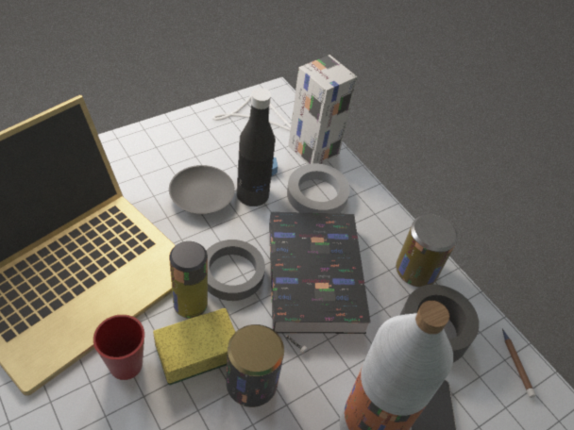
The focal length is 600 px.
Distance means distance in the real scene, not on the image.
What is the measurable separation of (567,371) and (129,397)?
1.423 meters

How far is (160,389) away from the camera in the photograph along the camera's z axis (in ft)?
2.757

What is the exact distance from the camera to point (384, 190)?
3.706 ft

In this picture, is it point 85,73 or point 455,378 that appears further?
point 85,73

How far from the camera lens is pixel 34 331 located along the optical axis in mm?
865

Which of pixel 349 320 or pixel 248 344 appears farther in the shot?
pixel 349 320

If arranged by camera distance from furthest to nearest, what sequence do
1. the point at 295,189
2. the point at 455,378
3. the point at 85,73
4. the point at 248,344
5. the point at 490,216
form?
the point at 85,73 → the point at 490,216 → the point at 295,189 → the point at 455,378 → the point at 248,344

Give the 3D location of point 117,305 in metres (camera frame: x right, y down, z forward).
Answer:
(-0.256, 0.138, 0.905)

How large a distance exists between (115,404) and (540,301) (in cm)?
151.8

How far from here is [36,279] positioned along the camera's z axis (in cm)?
91.9

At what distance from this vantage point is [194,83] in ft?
8.007

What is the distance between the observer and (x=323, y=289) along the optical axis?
3.062 ft

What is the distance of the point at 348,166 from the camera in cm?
116.2

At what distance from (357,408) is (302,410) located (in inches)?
4.89

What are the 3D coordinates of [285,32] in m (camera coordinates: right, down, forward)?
(-0.006, -0.835, 2.736)

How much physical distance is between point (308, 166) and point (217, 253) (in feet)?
0.842

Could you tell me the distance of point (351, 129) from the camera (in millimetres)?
2356
